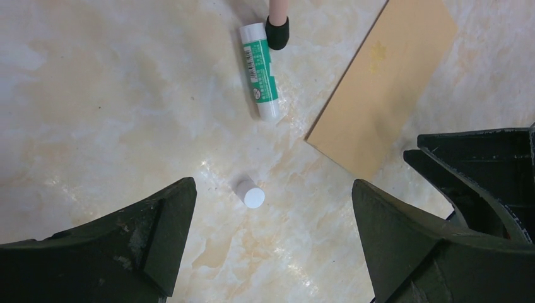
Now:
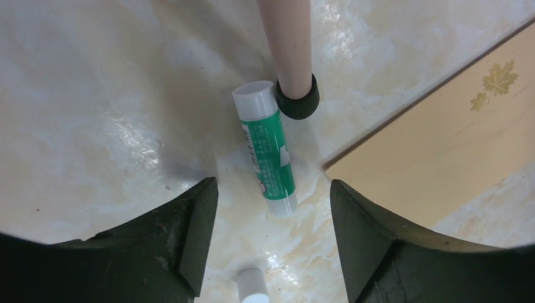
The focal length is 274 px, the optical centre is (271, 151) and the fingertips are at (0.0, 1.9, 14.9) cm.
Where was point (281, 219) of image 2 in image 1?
[268, 133]
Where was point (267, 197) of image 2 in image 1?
[261, 101]
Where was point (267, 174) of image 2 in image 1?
[262, 80]
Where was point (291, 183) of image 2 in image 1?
[276, 91]
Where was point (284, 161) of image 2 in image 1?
[272, 73]
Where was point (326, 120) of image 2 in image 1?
[292, 59]
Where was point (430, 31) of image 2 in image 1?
[343, 10]
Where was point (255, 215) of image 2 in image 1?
[250, 128]
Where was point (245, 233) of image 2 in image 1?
[242, 145]
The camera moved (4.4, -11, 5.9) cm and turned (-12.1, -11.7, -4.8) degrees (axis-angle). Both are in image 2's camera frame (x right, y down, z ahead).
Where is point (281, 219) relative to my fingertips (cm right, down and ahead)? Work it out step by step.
Match in image 1: (268, 133)
Lens distortion: small
With the camera's turn undone = (268, 133) rotated by (12.1, 11.7, 4.8) degrees = (330, 74)
Parallax in y = 74 - 219 = -145 px
Pixels from centre = 74 - 151 = -77 px
Depth = (focal length * move down - pixels from centre * move ahead) / parallax = (274 * (-11) - (-77) * 5.9) / (-145) = (-3014 - (-454.3)) / (-145) = -2559.7 / (-145) = 17.7 cm
Right of the camera = (x - centre x) * depth / focal length = (281 - 271) * 17.7 / 274 = 0.6 cm
Down from the camera = (y - centre y) * depth / focal length = (219 - 151) * 17.7 / 274 = 4.4 cm
From the fingertips = (right, down, depth) - fingertips = (0.6, 4.4, 17.7) - (0.0, 1.9, 14.9) = (0.6, 2.5, 2.8) cm
Between the fingers? no
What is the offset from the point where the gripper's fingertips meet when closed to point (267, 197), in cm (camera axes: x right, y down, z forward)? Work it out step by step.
Match in image 1: (261, 101)
Lens distortion: small
With the camera's turn undone = (261, 101) rotated by (12.1, 11.7, 4.8) degrees = (326, 38)
Parallax in y = 38 - 197 = -159 px
Pixels from centre = 38 - 151 = -113 px
Depth = (focal length * move down - pixels from centre * move ahead) / parallax = (274 * (-11) - (-113) * 5.9) / (-159) = (-3014 - (-666.7)) / (-159) = -2347.3 / (-159) = 14.8 cm
Right of the camera = (x - centre x) * depth / focal length = (267 - 271) * 14.8 / 274 = -0.2 cm
Down from the camera = (y - centre y) * depth / focal length = (197 - 151) * 14.8 / 274 = 2.5 cm
From the fingertips = (right, down, depth) - fingertips = (-0.2, 2.5, 14.8) - (0.0, 1.9, 14.9) = (-0.2, 0.6, -0.1) cm
Between the fingers? yes
